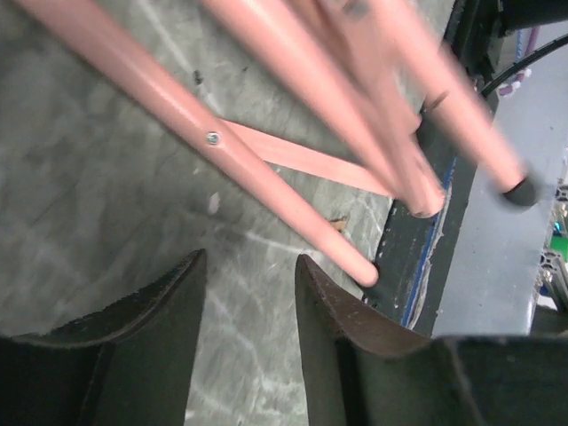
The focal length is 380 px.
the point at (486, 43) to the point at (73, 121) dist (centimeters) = 32.6
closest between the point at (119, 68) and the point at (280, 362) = point at (119, 68)
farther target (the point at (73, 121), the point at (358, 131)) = point at (358, 131)
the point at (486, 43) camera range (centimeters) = 31.7
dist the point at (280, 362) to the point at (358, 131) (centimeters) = 12.0
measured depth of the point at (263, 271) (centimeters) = 17.9
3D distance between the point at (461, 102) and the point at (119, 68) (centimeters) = 12.2
